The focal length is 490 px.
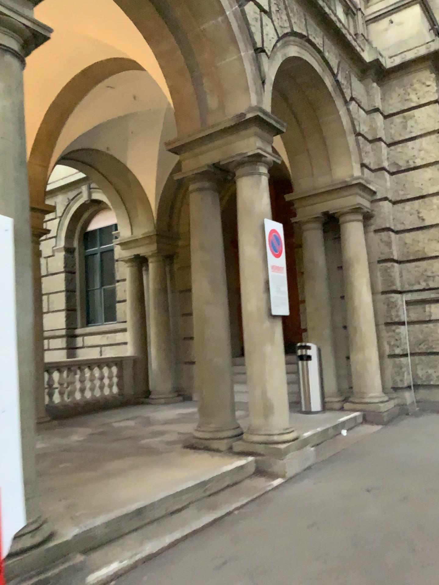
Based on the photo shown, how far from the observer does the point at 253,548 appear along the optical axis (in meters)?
3.18

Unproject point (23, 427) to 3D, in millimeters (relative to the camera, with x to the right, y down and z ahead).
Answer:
(-1072, 774, 2666)

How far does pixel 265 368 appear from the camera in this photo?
494cm

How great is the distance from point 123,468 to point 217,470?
2.79 ft

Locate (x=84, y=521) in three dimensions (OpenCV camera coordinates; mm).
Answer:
(-865, 1518, 3143)

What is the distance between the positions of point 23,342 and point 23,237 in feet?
1.97

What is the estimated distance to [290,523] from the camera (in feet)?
11.6

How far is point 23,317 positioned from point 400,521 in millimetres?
2944

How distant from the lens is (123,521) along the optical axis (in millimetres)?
3332

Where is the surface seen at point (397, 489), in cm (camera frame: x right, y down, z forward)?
(152, 172, 412)

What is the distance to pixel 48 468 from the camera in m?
4.36

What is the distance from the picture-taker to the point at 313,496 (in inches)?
160

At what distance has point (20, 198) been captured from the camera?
280 centimetres

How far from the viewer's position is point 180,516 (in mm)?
3652

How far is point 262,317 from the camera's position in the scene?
16.3 feet

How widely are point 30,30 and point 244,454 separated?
4.00 m
